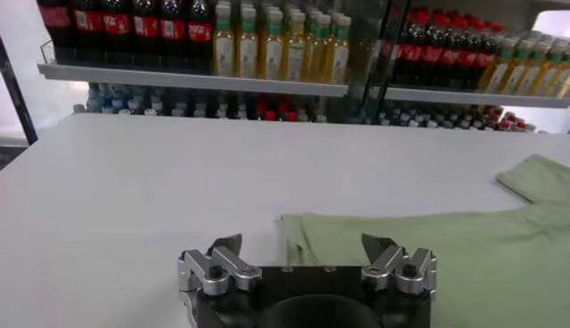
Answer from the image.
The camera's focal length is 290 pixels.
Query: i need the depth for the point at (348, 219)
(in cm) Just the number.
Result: 30.8
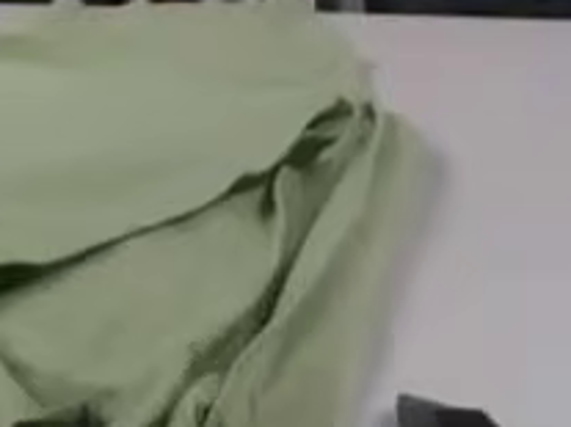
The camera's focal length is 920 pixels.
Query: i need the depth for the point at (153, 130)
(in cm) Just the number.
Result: 40.4
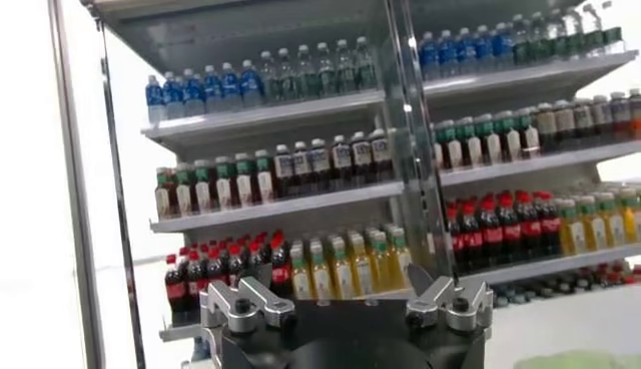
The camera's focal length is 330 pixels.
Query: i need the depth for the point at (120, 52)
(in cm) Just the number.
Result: 172.2
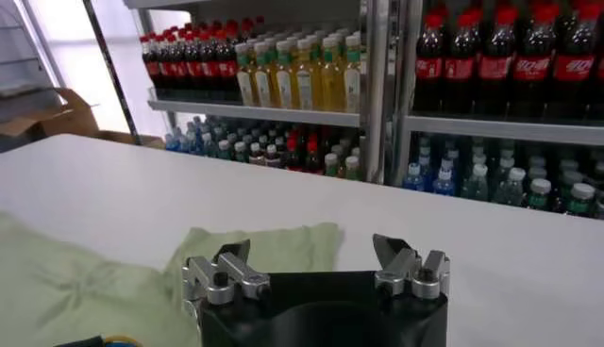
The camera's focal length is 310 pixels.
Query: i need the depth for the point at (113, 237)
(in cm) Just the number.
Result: 37.6
